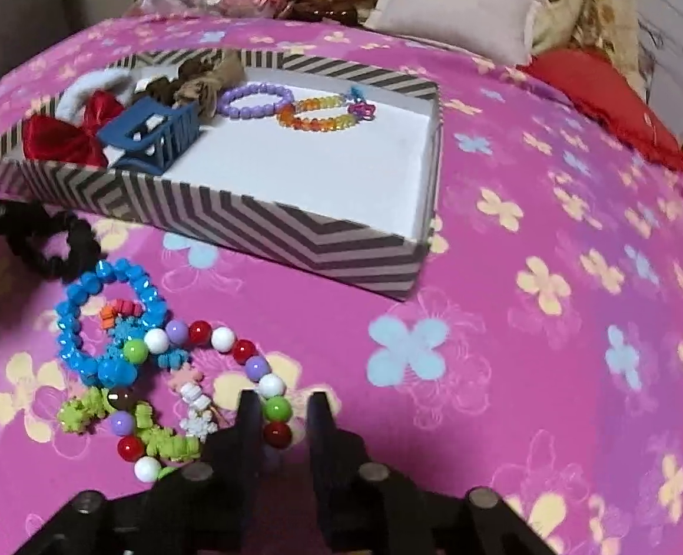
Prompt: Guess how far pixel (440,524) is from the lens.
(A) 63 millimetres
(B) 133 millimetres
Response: A

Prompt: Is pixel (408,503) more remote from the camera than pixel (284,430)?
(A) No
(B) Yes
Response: A

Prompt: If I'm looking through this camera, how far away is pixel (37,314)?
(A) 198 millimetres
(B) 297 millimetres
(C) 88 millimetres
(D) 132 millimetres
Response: D

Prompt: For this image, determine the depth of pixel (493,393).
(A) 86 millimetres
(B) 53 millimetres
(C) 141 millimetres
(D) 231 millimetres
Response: C

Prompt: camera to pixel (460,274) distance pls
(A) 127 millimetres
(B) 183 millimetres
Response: B

